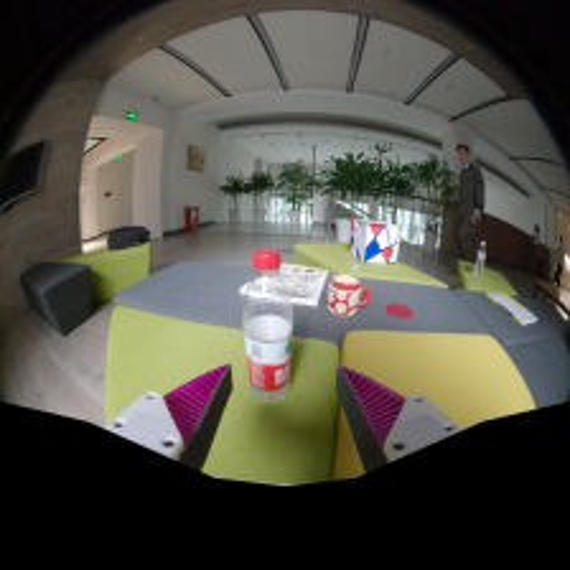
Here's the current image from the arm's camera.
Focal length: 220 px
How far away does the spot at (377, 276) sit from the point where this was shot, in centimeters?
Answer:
Approximately 91 cm
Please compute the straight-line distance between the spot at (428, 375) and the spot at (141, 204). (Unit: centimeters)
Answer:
Approximately 538 cm
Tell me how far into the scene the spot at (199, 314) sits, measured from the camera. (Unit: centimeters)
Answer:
Approximately 57 cm
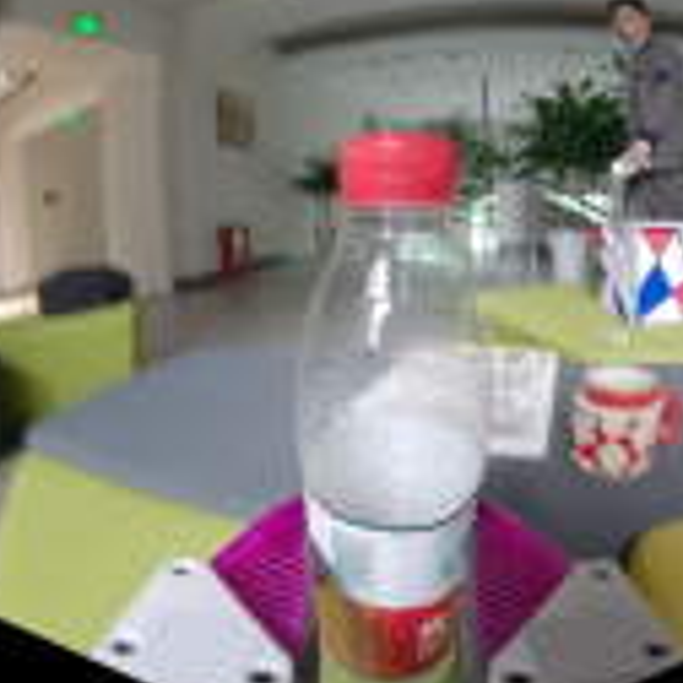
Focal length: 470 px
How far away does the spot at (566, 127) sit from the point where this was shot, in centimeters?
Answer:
Approximately 310 cm
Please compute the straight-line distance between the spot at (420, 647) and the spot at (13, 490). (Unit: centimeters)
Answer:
Approximately 54 cm
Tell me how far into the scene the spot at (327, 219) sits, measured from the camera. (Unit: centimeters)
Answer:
Approximately 702 cm
